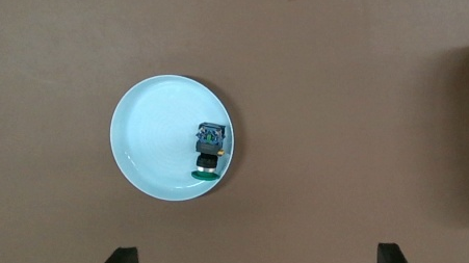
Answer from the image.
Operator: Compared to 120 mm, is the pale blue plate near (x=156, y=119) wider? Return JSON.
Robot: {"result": true}
